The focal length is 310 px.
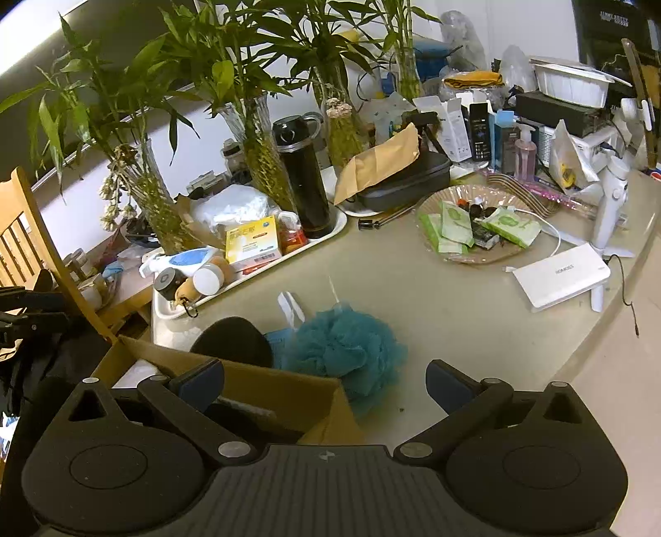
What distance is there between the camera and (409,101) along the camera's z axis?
67.4 cm

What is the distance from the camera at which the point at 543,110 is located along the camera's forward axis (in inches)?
19.68

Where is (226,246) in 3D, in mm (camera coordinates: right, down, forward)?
(-192, -77, 572)

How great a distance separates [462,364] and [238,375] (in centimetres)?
25.6

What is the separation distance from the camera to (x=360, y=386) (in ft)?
0.917

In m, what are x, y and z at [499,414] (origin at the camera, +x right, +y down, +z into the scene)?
(0.051, 0.037, 0.075)

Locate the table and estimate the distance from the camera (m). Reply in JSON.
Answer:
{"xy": [434, 313], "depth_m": 0.399}

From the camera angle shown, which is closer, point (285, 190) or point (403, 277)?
point (403, 277)

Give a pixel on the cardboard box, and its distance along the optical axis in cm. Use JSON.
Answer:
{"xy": [264, 386], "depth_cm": 21.5}

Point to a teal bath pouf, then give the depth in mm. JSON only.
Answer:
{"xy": [345, 343], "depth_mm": 294}

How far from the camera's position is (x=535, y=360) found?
30.6 cm

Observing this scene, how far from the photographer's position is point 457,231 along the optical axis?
0.438m

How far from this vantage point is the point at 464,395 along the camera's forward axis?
104mm

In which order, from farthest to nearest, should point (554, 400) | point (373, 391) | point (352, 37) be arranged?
point (352, 37) > point (373, 391) > point (554, 400)

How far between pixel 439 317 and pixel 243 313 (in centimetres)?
29.6

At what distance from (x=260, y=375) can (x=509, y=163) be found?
66.9cm

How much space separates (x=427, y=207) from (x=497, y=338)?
0.280 metres

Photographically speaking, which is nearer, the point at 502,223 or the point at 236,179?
the point at 502,223

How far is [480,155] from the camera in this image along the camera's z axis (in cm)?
63.1

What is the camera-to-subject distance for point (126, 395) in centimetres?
7.7
